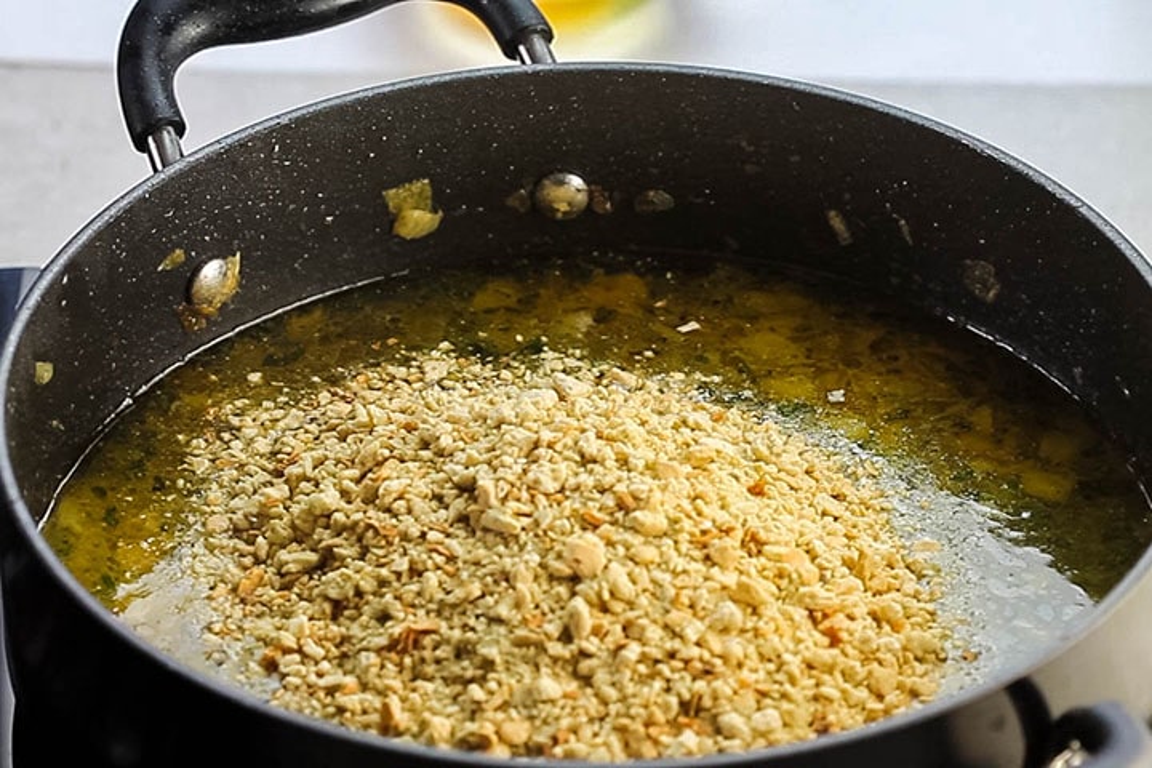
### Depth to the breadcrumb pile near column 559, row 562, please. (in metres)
approx. 0.569 m

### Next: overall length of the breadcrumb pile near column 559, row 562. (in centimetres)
approx. 16.0 cm

